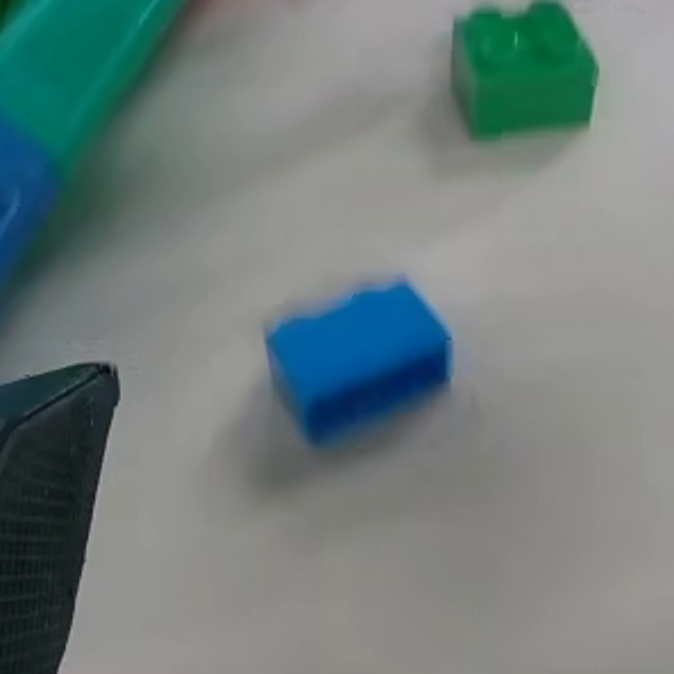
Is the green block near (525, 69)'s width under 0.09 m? Yes.
